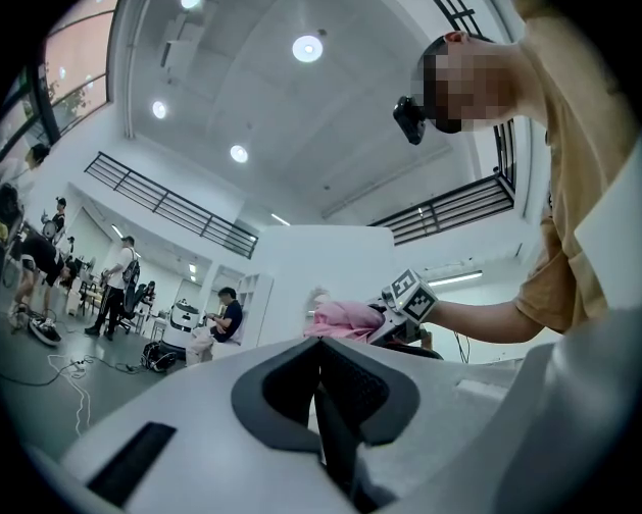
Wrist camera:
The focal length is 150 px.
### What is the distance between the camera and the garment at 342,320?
roughly 28 cm

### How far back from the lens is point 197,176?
roughly 435 cm

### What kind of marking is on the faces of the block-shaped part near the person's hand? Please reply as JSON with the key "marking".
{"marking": "black and white square marker patterns"}

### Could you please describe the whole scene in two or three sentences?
A person in a tan shirt, with a dark device worn on the head, reaches over a white surface near a pink cloth while using a hand-held device. The view is a wide fisheye image of a bright, high-ceilinged room with railings along an upper level. Several other people, cables and bags can be seen in the background on the left.

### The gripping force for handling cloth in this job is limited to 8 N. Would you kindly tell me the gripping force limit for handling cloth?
The gripping force limit is 8 N.

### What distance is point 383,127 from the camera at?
roughly 369 cm

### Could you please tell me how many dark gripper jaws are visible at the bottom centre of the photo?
There are two dark gripper jaws.

